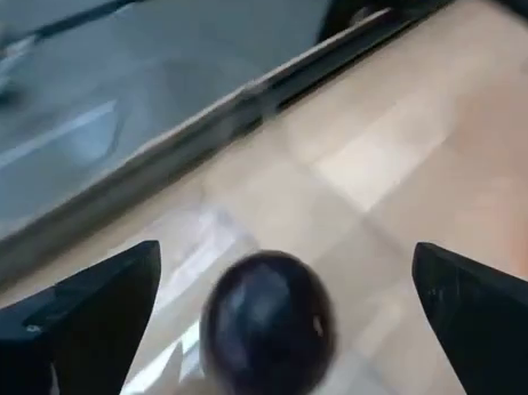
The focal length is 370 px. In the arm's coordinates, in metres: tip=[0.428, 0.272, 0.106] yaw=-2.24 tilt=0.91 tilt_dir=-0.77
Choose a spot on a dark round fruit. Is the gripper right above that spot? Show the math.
Dark round fruit: pixel (268, 324)
Where the gripper would land: (266, 304)
Gap right in the image ≈ 0.001 m
Gap up in the image ≈ -0.008 m
Image right, in the arm's axes = (cos(yaw), sin(yaw)) = (cos(-2.24), sin(-2.24)) = (-0.620, -0.784)
Image up, in the arm's axes = (-sin(yaw), cos(yaw)) = (0.784, -0.620)
Move = gap right × image right + gap up × image up = 0.001 × (-0.620, -0.784) + (-0.008) × (0.784, -0.620) = (-0.007, 0.004) m
Goal = tip + move = (0.428, 0.272) + (-0.007, 0.004) = (0.421, 0.276) m
Distance to move = √((-0.007)² + 0.004²) = 0.008 m
Lined up (within 0.02 m)? 0.008 < 0.02, so yes
